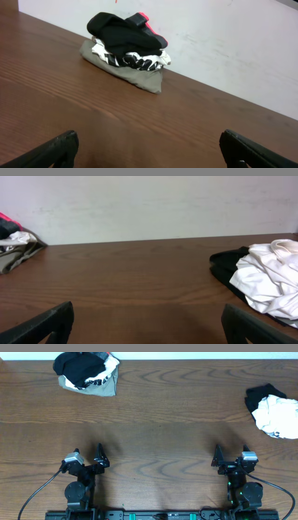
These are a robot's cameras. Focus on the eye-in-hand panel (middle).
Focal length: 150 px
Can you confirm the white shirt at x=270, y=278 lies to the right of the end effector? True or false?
true
